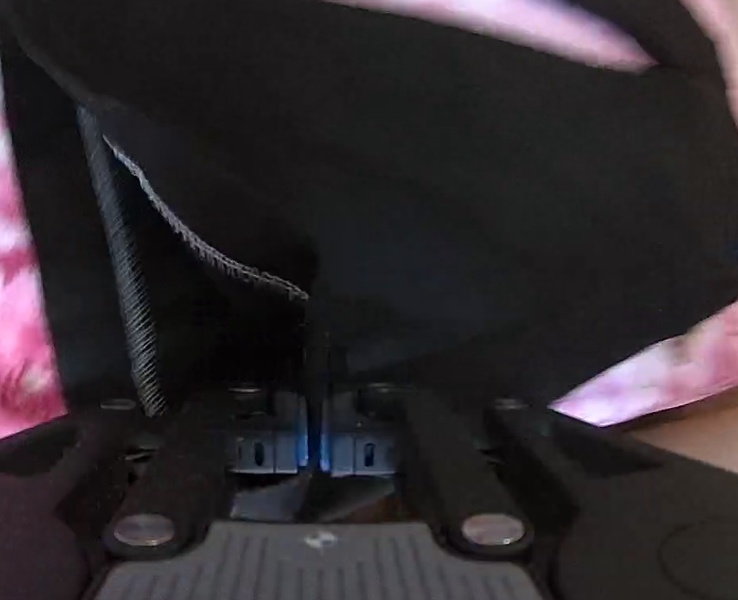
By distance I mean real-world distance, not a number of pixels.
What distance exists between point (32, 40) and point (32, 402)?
9.7 centimetres

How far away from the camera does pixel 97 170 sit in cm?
13.8

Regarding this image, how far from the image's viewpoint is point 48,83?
13.4 cm

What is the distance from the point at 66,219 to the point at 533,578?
13.1cm

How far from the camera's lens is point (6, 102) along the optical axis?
0.427ft

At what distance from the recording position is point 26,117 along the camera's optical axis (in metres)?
0.132

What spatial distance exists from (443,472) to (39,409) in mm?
107

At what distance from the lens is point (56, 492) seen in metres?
0.065

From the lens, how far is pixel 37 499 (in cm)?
6.3

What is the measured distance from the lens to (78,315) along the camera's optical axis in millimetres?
137

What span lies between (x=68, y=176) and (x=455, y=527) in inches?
4.93

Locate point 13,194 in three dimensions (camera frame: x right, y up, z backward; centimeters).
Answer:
(-9.1, 2.5, -13.2)

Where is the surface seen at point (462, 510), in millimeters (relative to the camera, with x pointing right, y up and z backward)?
(12, -26, -69)

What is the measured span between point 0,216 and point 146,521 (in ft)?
0.342

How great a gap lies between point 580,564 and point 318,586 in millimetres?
29

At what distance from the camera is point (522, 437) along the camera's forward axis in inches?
3.34

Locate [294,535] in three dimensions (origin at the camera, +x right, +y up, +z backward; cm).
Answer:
(-0.8, -2.8, -6.5)

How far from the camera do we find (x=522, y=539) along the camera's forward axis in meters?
0.065
